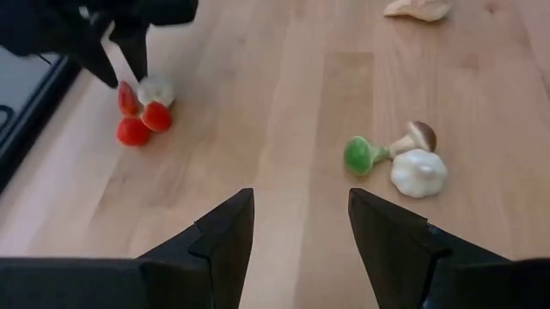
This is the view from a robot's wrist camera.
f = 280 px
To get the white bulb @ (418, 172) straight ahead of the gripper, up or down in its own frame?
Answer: Move down.
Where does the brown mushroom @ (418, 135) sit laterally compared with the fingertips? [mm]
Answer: I'd say 95 mm right.
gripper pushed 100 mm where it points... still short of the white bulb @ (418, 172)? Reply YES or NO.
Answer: NO
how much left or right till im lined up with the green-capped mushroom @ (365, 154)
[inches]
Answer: Roughly 2.2 in right.
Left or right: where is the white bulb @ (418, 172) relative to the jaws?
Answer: Right, no doubt.
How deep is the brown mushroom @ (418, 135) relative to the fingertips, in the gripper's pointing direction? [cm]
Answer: The brown mushroom @ (418, 135) is 10.5 cm ahead.
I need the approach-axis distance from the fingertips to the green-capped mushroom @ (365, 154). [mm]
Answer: 101 mm or so.
